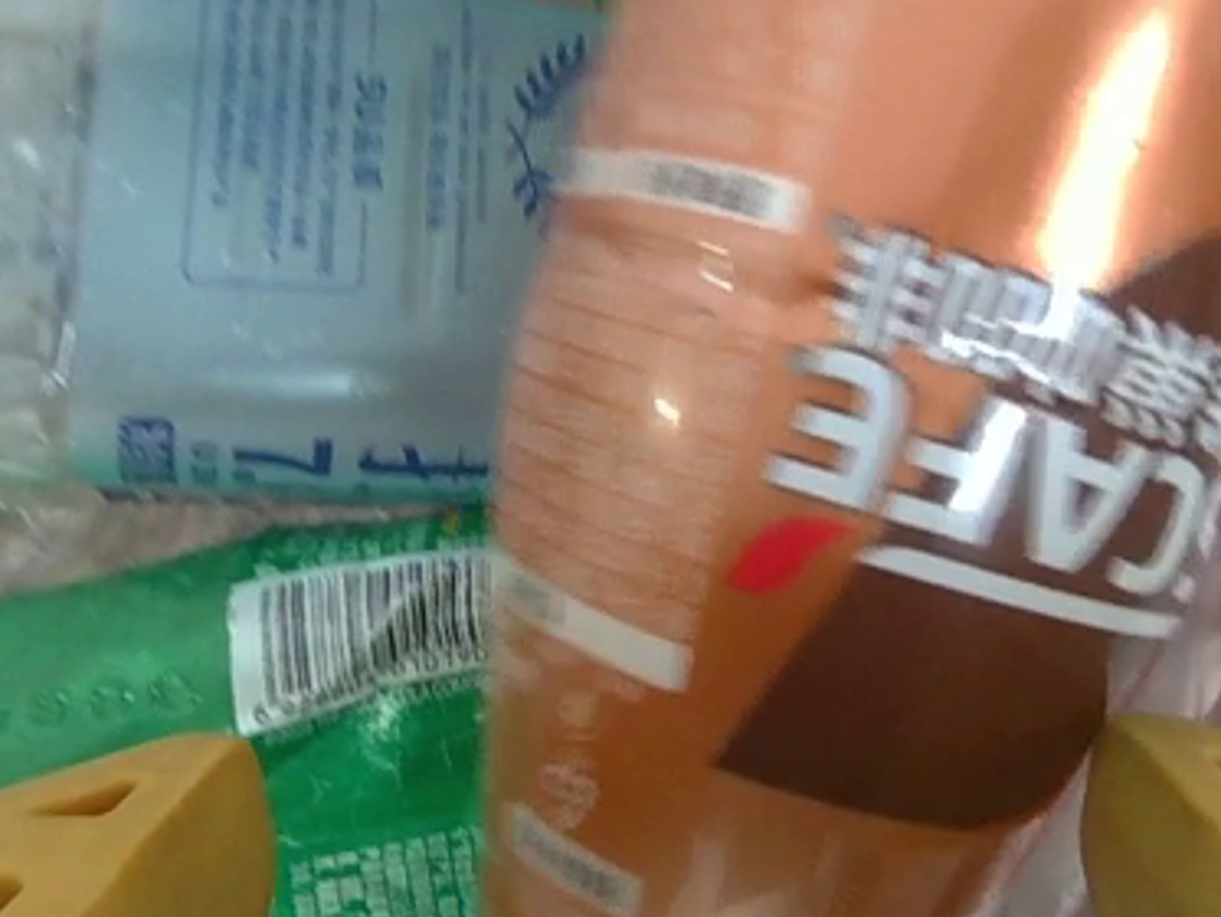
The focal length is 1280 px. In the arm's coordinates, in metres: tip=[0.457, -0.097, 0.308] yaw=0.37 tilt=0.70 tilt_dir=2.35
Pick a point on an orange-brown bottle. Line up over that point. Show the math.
Orange-brown bottle: at (931, 358)
Spot straight below the gripper: (665, 778)
Gap right in the image ≈ 0.022 m
Gap up in the image ≈ 0.028 m
Image right, in the arm's axes = (cos(yaw), sin(yaw)) = (cos(0.37), sin(0.37)) = (0.932, 0.362)
Image up, in the arm's axes = (-sin(yaw), cos(yaw)) = (-0.362, 0.932)
Move = gap right × image right + gap up × image up = 0.022 × (0.932, 0.362) + 0.028 × (-0.362, 0.932) = (0.010, 0.034) m
Target = tip + move = (0.457, -0.097) + (0.010, 0.034) = (0.467, -0.063) m
Distance to move = √(0.010² + 0.034²) = 0.035 m
Lined up before moving (within 0.02 m)? 0.035 ≥ 0.02, so no
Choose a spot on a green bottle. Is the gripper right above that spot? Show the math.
Green bottle: at (50, 682)
Spot straight below the gripper: (665, 778)
Gap right in the image ≈ -0.077 m
Gap up in the image ≈ 0.002 m
Image right, in the arm's axes = (cos(yaw), sin(yaw)) = (cos(0.37), sin(0.37)) = (0.932, 0.362)
Image up, in the arm's axes = (-sin(yaw), cos(yaw)) = (-0.362, 0.932)
Move = gap right × image right + gap up × image up = -0.077 × (0.932, 0.362) + 0.002 × (-0.362, 0.932) = (-0.072, -0.026) m
Target = tip + move = (0.457, -0.097) + (-0.072, -0.026) = (0.385, -0.123) m
Distance to move = √((-0.072)² + (-0.026)²) = 0.077 m
Lined up (within 0.02 m)? 0.077 ≥ 0.02, so no
